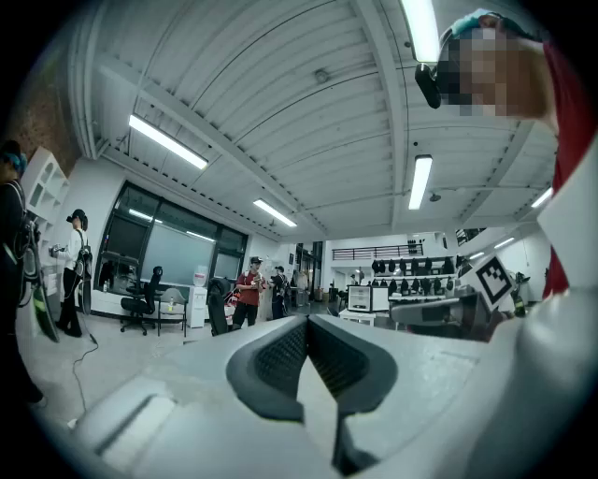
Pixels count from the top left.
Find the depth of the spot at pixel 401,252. roughly 4.95 m
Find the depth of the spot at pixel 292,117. roughly 1.23 m
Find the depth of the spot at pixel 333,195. roughly 2.56 m
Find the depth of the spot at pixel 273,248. roughly 4.76 m
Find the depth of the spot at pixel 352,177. roughly 2.03 m
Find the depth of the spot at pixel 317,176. roughly 2.11 m
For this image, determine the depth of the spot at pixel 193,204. roughly 2.64 m
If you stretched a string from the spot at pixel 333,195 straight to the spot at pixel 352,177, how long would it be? roughly 0.59 m
